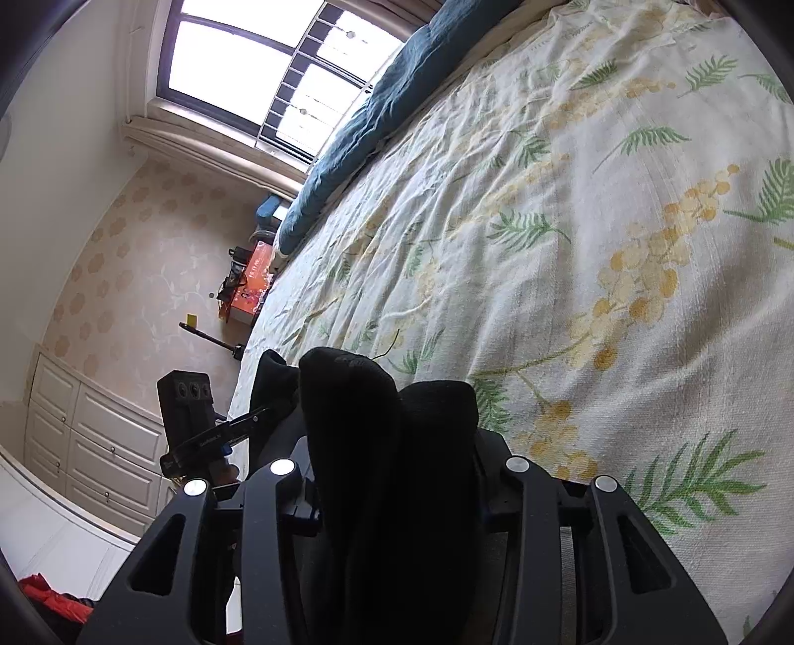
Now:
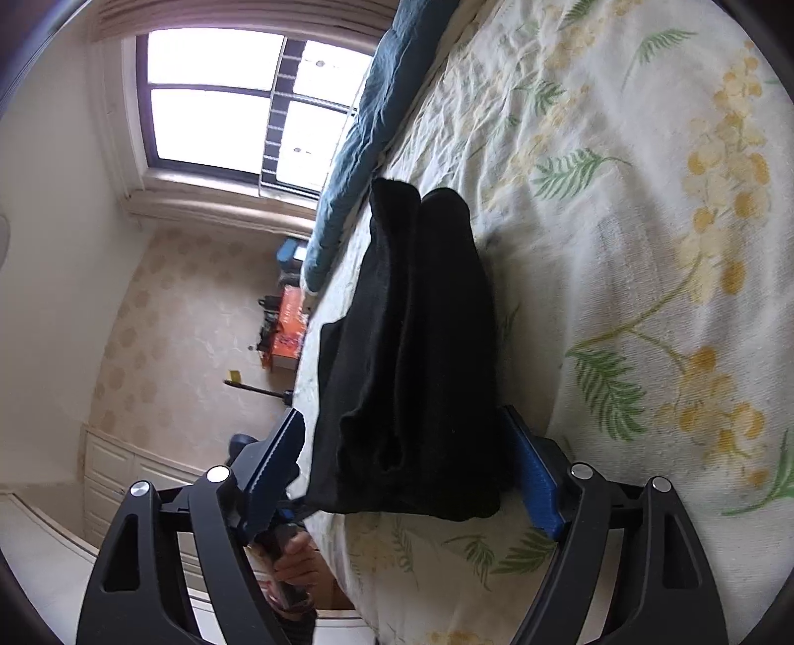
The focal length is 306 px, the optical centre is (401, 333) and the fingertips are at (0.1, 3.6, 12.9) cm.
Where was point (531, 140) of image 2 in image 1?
[505, 187]
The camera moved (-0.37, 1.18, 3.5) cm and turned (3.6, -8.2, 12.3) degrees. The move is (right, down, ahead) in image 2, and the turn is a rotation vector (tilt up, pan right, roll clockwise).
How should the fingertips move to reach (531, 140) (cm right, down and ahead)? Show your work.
Same point in image 1: (505, 187)
Lens distortion: too large to triangulate
Depth ≈ 14.4 cm
Right of the camera ≈ 7.8 cm
Down from the camera ≈ -11.6 cm
Offset = (right, down, depth) − fingertips = (7.8, -11.6, 14.4) − (0.1, 3.6, 12.9) = (7.7, -15.2, 1.5) cm
If I closed now, would that point be between the fingertips? no
